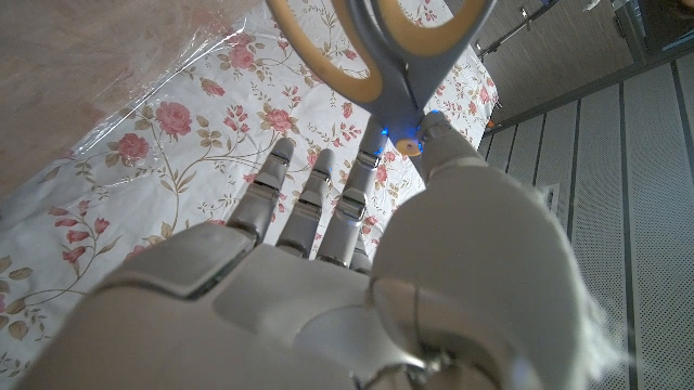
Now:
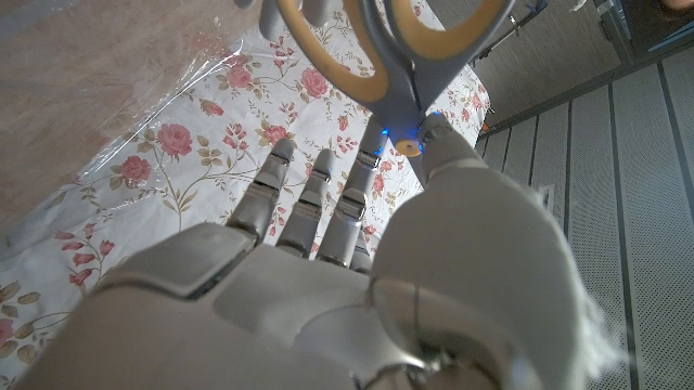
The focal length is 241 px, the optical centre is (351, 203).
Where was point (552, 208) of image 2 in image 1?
[556, 207]
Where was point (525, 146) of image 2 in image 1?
[531, 144]
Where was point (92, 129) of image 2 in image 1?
[87, 101]
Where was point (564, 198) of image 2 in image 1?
[568, 197]
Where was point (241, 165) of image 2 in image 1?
[241, 148]
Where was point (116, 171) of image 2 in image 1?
[112, 148]
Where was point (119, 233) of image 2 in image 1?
[115, 211]
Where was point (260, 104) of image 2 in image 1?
[263, 86]
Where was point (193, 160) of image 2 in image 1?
[192, 141]
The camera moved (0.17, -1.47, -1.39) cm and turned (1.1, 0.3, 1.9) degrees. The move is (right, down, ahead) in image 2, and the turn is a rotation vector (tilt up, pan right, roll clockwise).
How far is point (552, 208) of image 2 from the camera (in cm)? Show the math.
Same point in image 1: (556, 207)
Lens distortion: small
With the camera's turn undone = (556, 207) rotated by (-1.1, -0.3, -1.9) degrees = (554, 205)
Disparity in y = 205 - 208 = -3 px, too small to triangulate
Estimated depth: about 136.3 cm
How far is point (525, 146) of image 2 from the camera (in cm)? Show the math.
Same point in image 1: (531, 144)
Lens distortion: small
With the camera's turn undone = (531, 144) rotated by (-1.1, -0.3, -1.9) degrees = (526, 143)
Disparity in y = 143 - 146 = -3 px, too small to triangulate
Estimated depth: about 178.9 cm
